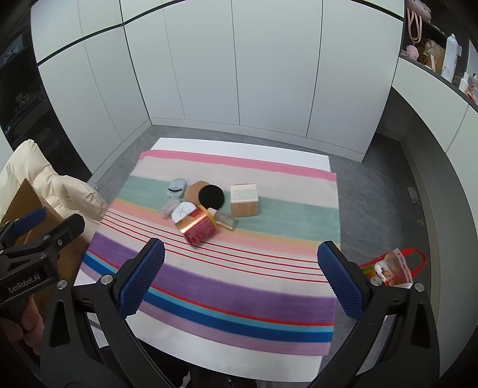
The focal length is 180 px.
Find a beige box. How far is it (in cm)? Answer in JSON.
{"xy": [244, 199], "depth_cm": 33.9}
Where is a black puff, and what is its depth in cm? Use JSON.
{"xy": [211, 195], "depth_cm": 38.2}
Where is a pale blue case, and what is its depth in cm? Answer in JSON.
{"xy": [176, 186], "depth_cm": 41.3}
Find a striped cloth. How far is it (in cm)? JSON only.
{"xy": [239, 286], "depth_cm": 28.4}
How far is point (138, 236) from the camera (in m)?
0.349
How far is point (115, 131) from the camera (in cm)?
117.4
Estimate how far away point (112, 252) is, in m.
0.321
